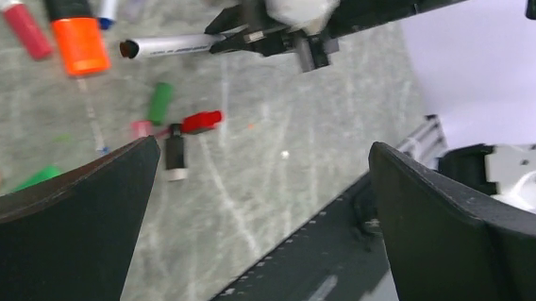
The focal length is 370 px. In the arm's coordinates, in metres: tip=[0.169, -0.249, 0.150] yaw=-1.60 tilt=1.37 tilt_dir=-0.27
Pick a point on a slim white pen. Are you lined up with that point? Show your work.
Slim white pen: pixel (134, 49)
Where the gripper would land, going straight down: (102, 180)
Error right in the picture ≈ -0.009 m, after correcting for the viewing angle (in raw pixels, the point is right of the landing spot)
Error up in the picture ≈ 0.079 m
Picture right, in the arm's axes = (cos(yaw), sin(yaw)) = (cos(-1.60), sin(-1.60)) = (-0.029, -1.000)
Picture up, in the arm's axes = (-sin(yaw), cos(yaw)) = (1.000, -0.029)
Move = error right × picture right + error up × picture up = -0.009 × (-0.029, -1.000) + 0.079 × (1.000, -0.029) = (0.079, 0.007) m
Goal = tip + move = (0.169, -0.249) + (0.079, 0.007) = (0.248, -0.242) m
Distance to move = √(0.079² + 0.007²) = 0.079 m
Lined up (within 0.02 m)? 0.079 ≥ 0.02, so no
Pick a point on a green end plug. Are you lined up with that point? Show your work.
Green end plug: pixel (163, 91)
Where the gripper would land, going straight down: (102, 180)
Error right in the picture ≈ 0.028 m
Error up in the picture ≈ 0.067 m
Picture right, in the arm's axes = (cos(yaw), sin(yaw)) = (cos(-1.60), sin(-1.60)) = (-0.029, -1.000)
Picture up, in the arm's axes = (-sin(yaw), cos(yaw)) = (1.000, -0.029)
Move = error right × picture right + error up × picture up = 0.028 × (-0.029, -1.000) + 0.067 × (1.000, -0.029) = (0.066, -0.030) m
Goal = tip + move = (0.169, -0.249) + (0.066, -0.030) = (0.235, -0.279) m
Distance to move = √(0.066² + (-0.030)²) = 0.072 m
Lined up (within 0.02 m)? 0.072 ≥ 0.02, so no
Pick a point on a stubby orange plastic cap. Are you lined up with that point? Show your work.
Stubby orange plastic cap: pixel (77, 35)
Where the gripper would land, going straight down: (102, 180)
Error right in the picture ≈ -0.038 m
Error up in the picture ≈ 0.081 m
Picture right, in the arm's axes = (cos(yaw), sin(yaw)) = (cos(-1.60), sin(-1.60)) = (-0.029, -1.000)
Picture up, in the arm's axes = (-sin(yaw), cos(yaw)) = (1.000, -0.029)
Move = error right × picture right + error up × picture up = -0.038 × (-0.029, -1.000) + 0.081 × (1.000, -0.029) = (0.082, 0.036) m
Goal = tip + move = (0.169, -0.249) + (0.082, 0.036) = (0.251, -0.213) m
Distance to move = √(0.082² + 0.036²) = 0.090 m
Lined up (within 0.02 m)? 0.090 ≥ 0.02, so no
